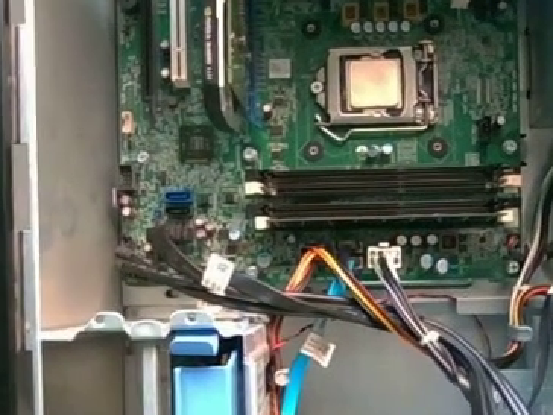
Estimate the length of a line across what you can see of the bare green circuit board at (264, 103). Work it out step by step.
Real size ~ 24.2 cm
Opposite edges: (122, 103), (518, 103)
Size in pixels = 518 - 122 = 396 px
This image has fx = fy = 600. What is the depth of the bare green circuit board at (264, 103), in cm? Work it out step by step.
Distance from the camera = focal length * real size / size in pixels = 600 * 24.2 / 396 = 36.7 cm
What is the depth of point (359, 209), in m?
0.35
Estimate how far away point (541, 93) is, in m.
0.35
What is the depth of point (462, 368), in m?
0.30
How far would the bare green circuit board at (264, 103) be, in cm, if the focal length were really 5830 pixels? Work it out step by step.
Distance from the camera = focal length * real size / size in pixels = 5830 * 24.2 / 396 = 356.3 cm
